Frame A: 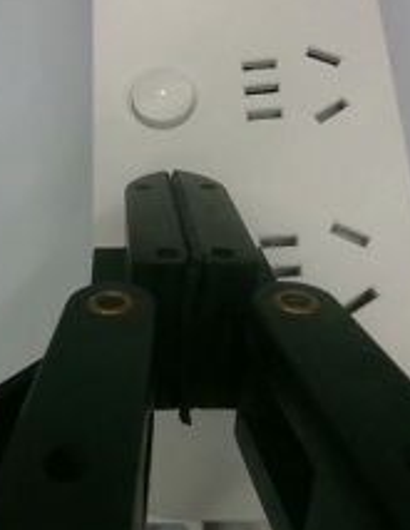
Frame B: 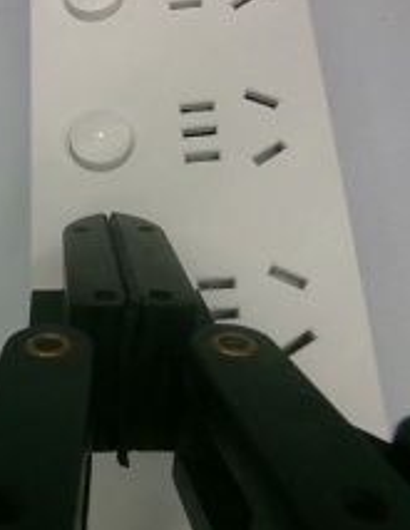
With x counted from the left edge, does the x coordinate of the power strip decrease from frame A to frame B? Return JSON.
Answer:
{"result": "yes"}
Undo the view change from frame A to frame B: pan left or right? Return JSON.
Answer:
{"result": "left"}
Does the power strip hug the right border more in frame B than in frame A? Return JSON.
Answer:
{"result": "no"}
